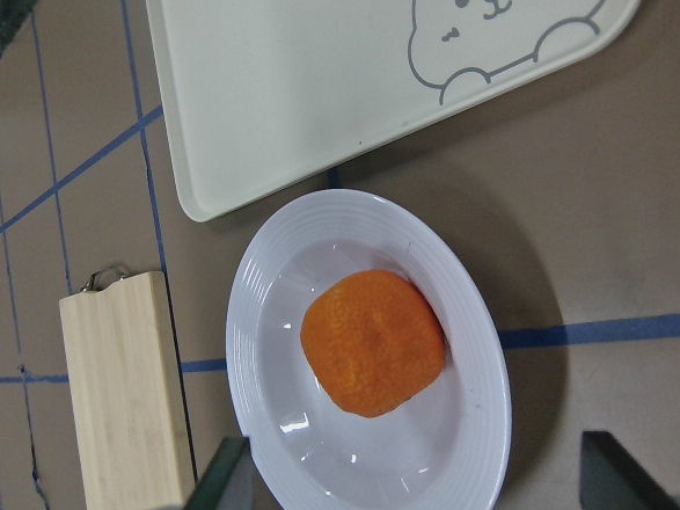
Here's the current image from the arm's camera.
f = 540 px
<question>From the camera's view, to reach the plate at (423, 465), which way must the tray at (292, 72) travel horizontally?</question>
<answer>right</answer>
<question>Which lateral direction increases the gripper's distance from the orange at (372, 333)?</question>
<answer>right</answer>
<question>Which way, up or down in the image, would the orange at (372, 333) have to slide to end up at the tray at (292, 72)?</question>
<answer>up</answer>
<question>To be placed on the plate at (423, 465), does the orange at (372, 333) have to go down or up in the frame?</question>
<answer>down</answer>
